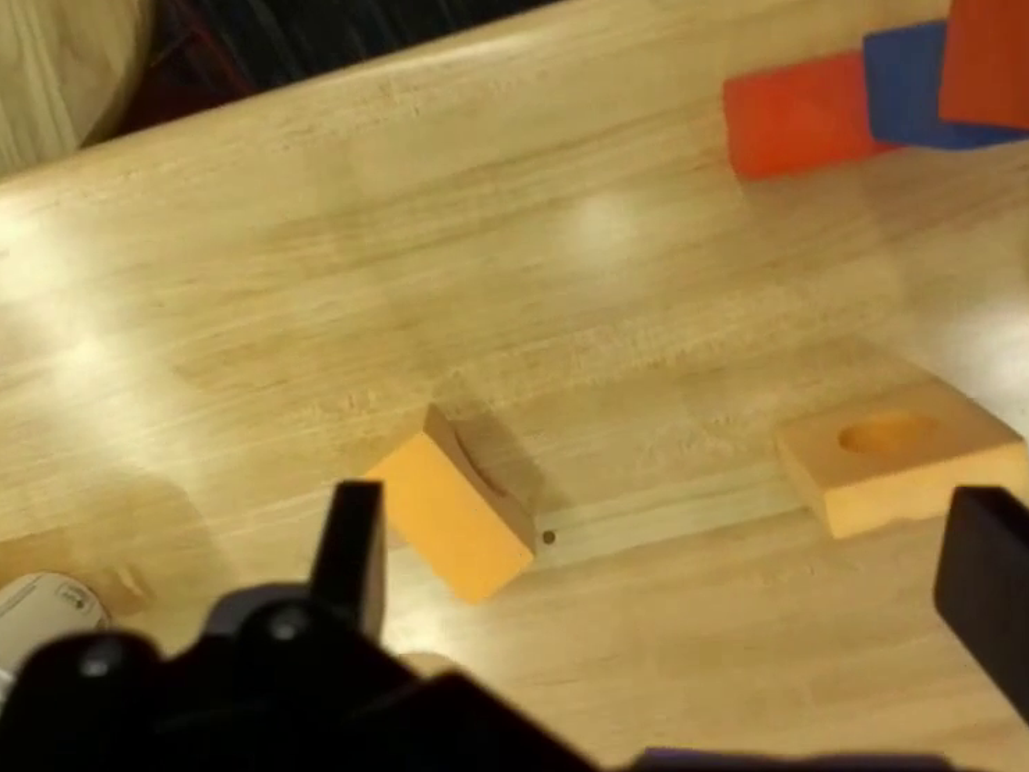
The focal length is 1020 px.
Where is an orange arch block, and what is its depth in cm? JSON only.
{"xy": [794, 107], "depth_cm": 37.5}
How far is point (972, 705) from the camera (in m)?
0.503
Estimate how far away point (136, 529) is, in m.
0.489
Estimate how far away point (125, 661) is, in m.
0.105
